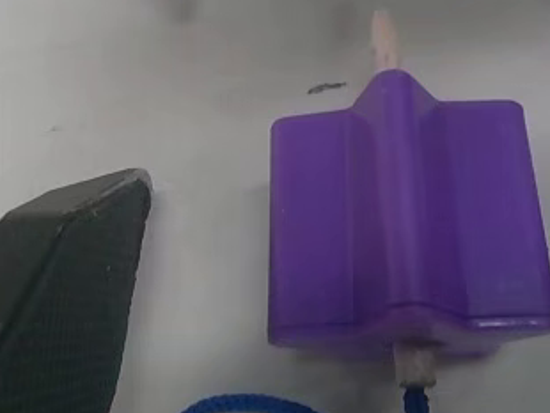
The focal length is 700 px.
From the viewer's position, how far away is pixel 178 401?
10.0 cm

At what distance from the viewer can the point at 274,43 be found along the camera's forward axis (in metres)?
0.118

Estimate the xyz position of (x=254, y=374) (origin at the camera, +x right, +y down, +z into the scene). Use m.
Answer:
(-0.003, 0.023, 0.099)

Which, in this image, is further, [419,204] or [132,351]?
[132,351]

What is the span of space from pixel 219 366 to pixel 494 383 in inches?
1.47

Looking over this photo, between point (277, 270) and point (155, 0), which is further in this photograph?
point (155, 0)

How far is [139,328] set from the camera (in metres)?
0.105

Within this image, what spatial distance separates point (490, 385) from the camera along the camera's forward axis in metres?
0.093

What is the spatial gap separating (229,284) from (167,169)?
0.022 meters

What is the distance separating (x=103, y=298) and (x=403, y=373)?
36 millimetres

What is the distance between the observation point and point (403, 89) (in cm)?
8.1

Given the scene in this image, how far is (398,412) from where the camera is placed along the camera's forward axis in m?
0.094

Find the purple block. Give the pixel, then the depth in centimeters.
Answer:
(408, 225), 7.6 centimeters

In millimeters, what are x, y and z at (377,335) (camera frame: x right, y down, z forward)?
(11, 14, 79)

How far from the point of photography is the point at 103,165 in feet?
0.378

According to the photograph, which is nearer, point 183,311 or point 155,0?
point 183,311

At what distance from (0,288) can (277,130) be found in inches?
1.51

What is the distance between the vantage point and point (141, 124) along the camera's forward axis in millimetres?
117
